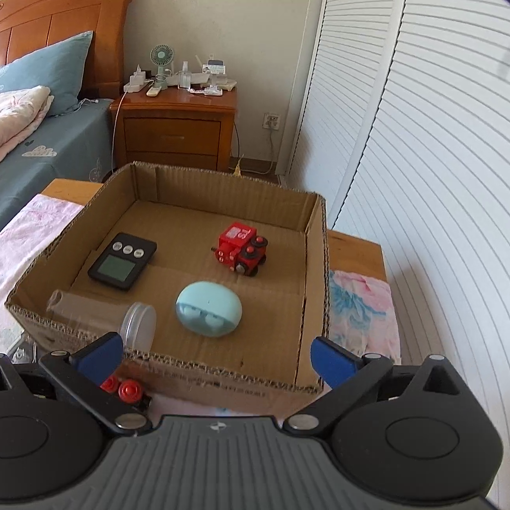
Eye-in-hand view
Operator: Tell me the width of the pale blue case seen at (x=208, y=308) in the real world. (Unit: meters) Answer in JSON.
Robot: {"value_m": 0.06}
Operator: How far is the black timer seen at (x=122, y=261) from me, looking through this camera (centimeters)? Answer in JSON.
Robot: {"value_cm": 30}
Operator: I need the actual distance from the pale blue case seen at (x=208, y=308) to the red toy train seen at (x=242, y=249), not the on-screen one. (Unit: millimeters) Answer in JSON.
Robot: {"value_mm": 81}
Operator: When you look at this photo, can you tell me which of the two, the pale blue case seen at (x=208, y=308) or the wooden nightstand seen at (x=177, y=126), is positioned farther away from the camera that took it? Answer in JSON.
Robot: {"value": "wooden nightstand"}
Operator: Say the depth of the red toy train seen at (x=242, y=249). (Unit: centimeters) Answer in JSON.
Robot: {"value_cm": 30}
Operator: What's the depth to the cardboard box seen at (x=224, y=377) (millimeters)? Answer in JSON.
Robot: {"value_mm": 172}
